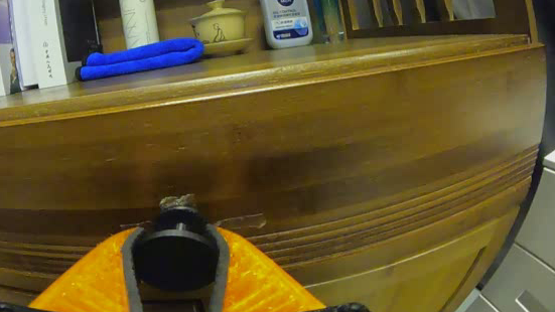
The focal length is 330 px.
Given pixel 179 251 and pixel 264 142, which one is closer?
pixel 179 251

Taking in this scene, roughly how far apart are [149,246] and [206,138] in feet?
0.21

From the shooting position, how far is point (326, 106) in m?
0.16

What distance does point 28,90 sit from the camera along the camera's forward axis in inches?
11.11

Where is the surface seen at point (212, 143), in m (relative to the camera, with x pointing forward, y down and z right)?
(0.155, -0.007, -0.031)

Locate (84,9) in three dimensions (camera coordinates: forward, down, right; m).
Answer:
(0.337, -0.219, -0.247)

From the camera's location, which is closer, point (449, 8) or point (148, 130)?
point (148, 130)

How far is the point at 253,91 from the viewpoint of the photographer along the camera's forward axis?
0.15 meters

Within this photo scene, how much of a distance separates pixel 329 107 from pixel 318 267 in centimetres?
10.5

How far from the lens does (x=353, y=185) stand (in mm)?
179

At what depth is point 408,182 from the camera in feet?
0.62

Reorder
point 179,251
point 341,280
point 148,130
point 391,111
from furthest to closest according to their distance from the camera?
point 341,280 → point 391,111 → point 148,130 → point 179,251

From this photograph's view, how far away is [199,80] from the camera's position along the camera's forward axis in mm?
152

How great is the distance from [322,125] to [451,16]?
234mm

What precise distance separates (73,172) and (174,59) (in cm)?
21.4

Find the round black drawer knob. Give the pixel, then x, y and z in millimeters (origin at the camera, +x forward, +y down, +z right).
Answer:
(174, 251), at (121, 44, -37)

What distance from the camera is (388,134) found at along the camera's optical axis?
0.567 feet

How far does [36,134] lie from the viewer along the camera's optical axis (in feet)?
0.44
